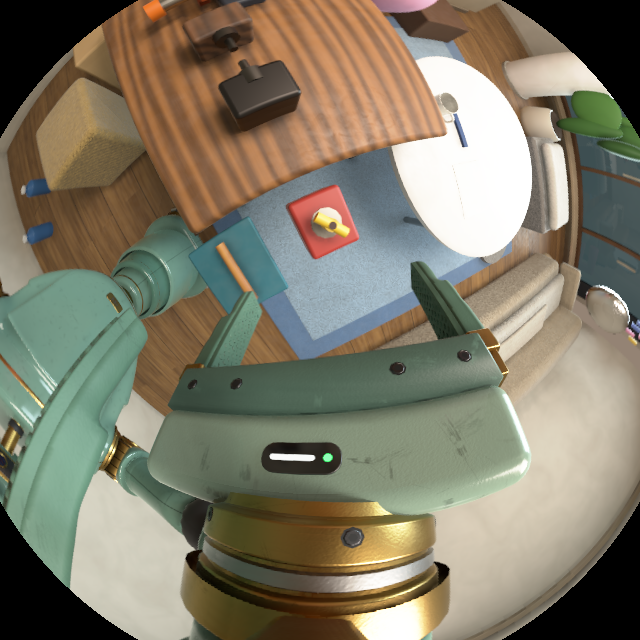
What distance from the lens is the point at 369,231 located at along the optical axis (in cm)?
128.8

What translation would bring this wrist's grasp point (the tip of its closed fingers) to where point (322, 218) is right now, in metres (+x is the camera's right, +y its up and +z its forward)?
(-0.003, 0.166, 0.232)

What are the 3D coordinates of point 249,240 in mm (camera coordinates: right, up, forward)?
(-180, 204, 524)

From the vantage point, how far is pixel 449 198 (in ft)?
2.436

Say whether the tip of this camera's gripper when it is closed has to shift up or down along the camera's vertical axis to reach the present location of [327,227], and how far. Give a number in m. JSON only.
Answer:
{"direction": "up", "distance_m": 0.154}

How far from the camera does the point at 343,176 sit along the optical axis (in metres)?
1.088

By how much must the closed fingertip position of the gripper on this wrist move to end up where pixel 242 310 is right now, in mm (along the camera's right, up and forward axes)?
(-58, -16, -14)

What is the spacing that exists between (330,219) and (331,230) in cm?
2.2

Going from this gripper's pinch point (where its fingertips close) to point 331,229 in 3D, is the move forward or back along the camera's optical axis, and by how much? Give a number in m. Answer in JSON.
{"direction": "forward", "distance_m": 0.250}

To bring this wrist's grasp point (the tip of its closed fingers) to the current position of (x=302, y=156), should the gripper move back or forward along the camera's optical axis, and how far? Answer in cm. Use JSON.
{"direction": "forward", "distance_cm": 26.5}

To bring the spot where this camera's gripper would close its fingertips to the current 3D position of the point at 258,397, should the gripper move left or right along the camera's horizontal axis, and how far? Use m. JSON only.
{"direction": "left", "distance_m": 0.026}

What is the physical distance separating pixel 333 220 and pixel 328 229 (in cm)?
2.0

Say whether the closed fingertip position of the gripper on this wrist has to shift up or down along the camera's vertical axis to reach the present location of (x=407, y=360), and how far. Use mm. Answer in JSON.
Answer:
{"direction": "down", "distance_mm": 34}

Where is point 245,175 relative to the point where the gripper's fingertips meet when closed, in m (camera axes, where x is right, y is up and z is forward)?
(-0.178, 0.309, 0.263)

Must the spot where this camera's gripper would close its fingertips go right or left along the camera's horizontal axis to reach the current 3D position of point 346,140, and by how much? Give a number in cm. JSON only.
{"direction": "right", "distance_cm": 5.6}

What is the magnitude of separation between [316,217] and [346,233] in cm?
6.7

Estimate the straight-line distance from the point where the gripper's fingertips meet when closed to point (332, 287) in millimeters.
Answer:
1300

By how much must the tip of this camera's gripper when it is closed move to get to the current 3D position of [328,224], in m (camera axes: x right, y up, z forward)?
(0.008, 0.157, 0.240)

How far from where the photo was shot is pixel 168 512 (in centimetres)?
17.1

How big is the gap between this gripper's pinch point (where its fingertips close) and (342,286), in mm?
1317
